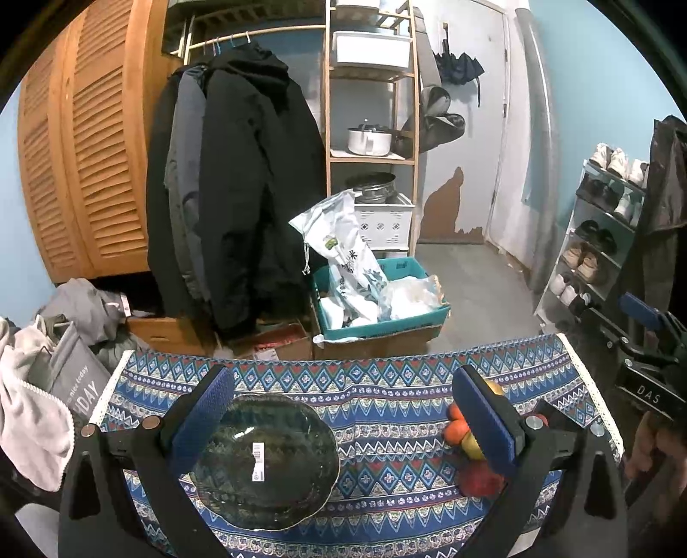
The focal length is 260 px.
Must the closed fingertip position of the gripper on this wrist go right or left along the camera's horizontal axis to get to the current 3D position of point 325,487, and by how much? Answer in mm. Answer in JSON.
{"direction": "left", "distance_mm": 24}

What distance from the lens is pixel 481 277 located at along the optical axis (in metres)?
1.478

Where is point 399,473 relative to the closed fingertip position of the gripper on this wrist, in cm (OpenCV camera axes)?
(8.9, 24.7, 19.5)

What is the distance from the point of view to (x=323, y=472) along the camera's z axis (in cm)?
33.4

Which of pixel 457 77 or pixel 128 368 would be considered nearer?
pixel 128 368

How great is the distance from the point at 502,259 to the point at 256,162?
1.798m

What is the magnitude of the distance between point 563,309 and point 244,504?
148.9 centimetres

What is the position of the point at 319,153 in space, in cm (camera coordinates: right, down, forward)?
(-7.2, -44.5, 77.7)

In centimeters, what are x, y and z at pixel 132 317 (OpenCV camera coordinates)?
(-83.3, 11.2, 79.9)

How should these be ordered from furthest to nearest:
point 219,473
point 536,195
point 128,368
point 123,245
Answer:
point 536,195 > point 123,245 > point 128,368 > point 219,473

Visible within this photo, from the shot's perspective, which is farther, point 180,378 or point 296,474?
point 180,378

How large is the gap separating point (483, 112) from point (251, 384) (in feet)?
6.393

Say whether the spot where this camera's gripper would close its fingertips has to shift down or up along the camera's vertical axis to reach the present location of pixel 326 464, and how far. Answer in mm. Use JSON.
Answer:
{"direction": "down", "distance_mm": 230}

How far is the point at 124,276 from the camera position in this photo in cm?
83.7

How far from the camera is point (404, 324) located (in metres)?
0.665

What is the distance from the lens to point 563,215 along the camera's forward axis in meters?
1.072

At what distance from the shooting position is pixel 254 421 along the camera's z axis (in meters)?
0.408

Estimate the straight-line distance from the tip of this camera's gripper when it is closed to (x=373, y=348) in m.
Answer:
0.579

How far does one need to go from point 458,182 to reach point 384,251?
112.2 cm

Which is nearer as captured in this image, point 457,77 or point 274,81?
point 274,81

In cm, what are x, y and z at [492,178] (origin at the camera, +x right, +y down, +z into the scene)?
(109.8, -80.8, 156.8)

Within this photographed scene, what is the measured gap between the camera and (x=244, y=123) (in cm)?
49.9

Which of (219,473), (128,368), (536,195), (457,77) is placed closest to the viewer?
(219,473)

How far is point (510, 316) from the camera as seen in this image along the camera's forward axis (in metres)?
1.185

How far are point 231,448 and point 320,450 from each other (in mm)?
161

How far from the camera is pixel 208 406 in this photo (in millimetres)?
82

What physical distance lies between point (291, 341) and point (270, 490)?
22.78 inches
